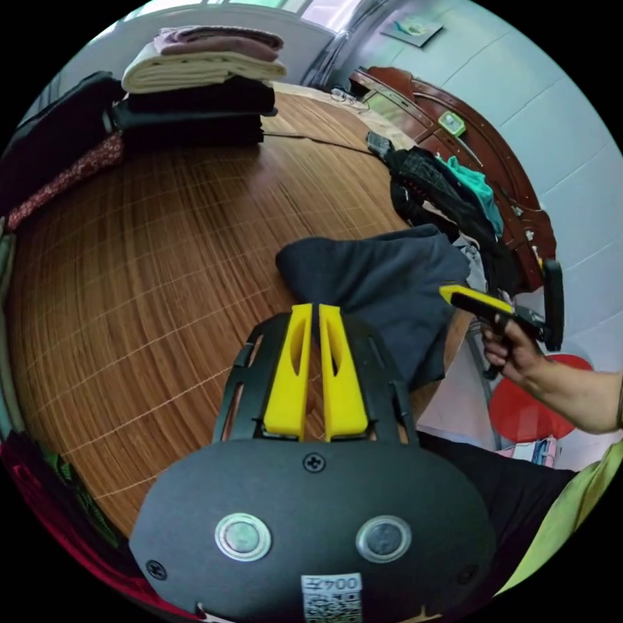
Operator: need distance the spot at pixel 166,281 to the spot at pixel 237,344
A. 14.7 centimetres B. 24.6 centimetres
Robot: A.
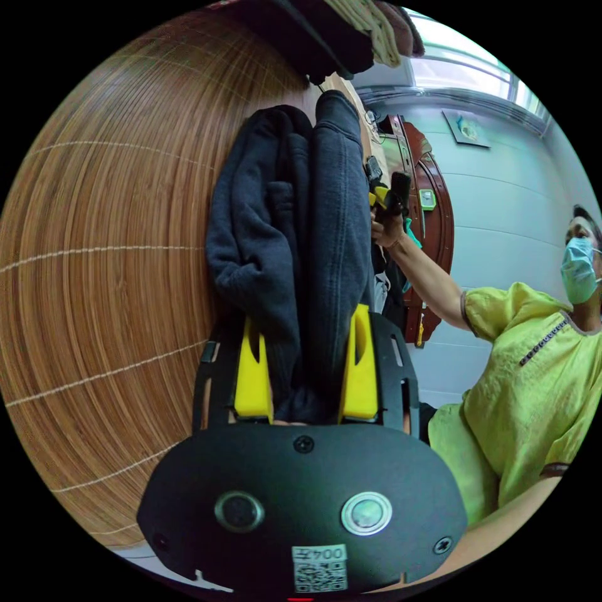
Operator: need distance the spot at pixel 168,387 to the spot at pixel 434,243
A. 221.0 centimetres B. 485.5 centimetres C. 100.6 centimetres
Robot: A.
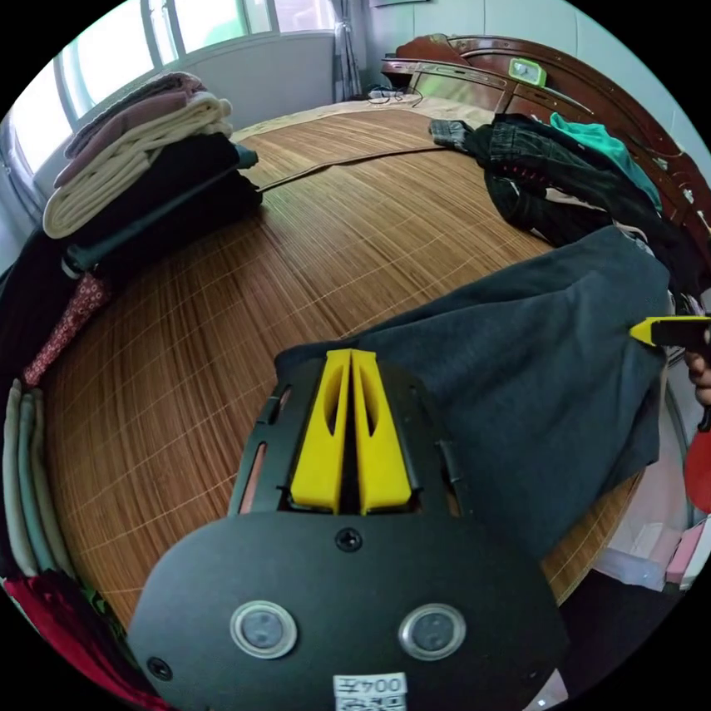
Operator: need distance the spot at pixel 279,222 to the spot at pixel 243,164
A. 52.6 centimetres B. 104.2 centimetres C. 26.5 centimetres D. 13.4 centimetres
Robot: D.
